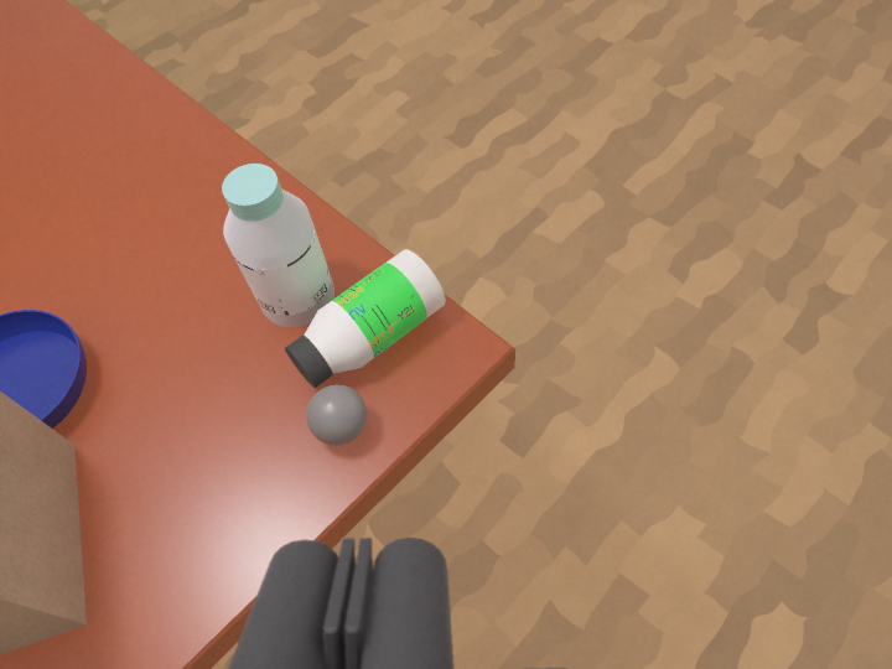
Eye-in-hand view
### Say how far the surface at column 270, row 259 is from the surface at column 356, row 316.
Around 58 mm.

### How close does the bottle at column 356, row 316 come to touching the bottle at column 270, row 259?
Around 13 mm.

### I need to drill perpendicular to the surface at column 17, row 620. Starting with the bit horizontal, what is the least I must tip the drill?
Around 0 degrees.

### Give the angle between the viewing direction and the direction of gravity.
Around 31 degrees.

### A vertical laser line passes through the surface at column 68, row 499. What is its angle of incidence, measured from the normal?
Around 90 degrees.

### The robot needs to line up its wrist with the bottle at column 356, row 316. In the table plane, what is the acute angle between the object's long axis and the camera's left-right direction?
Around 41 degrees.

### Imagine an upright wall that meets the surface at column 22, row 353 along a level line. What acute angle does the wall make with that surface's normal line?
Around 0 degrees.

